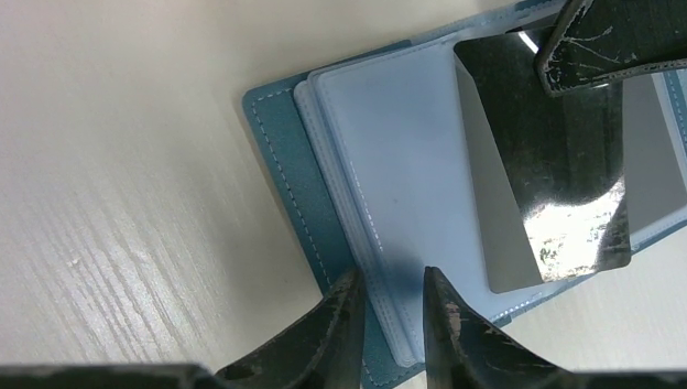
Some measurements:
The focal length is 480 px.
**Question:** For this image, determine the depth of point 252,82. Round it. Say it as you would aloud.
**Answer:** fifteen centimetres

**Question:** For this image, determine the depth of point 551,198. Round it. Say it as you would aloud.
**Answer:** fifteen centimetres

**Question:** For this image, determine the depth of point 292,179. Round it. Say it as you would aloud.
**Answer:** fourteen centimetres

